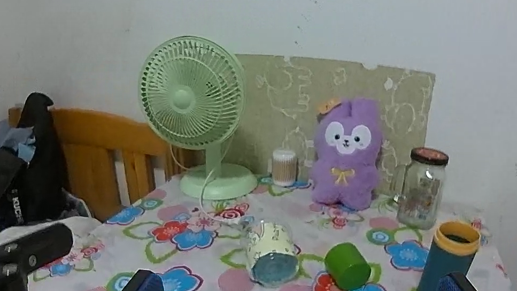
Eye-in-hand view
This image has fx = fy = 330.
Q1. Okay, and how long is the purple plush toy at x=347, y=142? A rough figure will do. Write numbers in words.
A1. Two hundred fourteen millimetres

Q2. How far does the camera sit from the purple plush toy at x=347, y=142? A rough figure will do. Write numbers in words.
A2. Six hundred thirty-five millimetres

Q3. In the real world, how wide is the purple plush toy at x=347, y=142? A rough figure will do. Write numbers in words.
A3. One hundred twenty-six millimetres

